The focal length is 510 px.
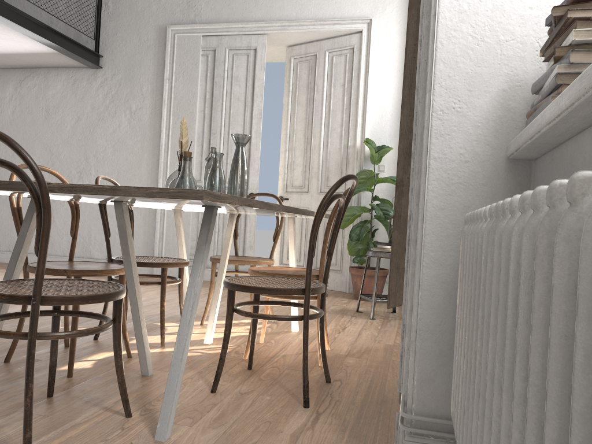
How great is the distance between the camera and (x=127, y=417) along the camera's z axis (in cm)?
177

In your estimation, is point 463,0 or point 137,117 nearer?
point 463,0

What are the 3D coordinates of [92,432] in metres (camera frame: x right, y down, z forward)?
(-0.65, 0.66, 1.63)

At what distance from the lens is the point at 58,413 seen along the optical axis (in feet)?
5.82

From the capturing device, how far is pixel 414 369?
1.43 metres

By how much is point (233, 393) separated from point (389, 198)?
3.69 metres

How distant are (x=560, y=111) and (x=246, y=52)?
5.38m

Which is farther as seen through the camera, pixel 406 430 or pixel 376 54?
pixel 376 54

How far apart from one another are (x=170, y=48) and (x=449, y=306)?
5.47m

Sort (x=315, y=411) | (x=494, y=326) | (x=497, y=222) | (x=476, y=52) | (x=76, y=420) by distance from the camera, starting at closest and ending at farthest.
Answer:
(x=494, y=326), (x=497, y=222), (x=476, y=52), (x=76, y=420), (x=315, y=411)

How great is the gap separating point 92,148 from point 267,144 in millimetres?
41495

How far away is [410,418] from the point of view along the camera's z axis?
141cm

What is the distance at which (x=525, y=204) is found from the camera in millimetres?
567

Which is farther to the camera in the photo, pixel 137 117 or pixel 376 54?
pixel 137 117

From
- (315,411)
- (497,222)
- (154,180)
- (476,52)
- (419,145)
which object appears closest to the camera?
(497,222)

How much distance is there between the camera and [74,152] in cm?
630

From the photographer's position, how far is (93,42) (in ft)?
20.5

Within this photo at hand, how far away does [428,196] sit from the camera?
142 cm

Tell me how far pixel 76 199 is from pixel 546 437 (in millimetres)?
2011

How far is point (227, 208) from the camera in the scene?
7.30 feet

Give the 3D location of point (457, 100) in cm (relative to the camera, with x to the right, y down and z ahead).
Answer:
(44, -35, 141)

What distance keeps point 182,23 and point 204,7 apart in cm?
31

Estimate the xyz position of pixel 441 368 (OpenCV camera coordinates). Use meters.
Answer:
(0.40, 0.39, 1.41)
